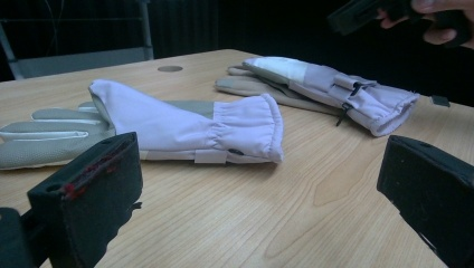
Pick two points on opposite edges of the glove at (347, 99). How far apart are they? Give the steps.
Actual size ~ 21.6 cm
Edge pixels: (253, 71), (406, 117)
Size in pixels = sqrt((406 - 253)**2 + (117 - 71)**2) = 160 px
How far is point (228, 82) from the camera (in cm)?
38.0
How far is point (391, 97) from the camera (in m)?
0.284
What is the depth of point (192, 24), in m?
1.110
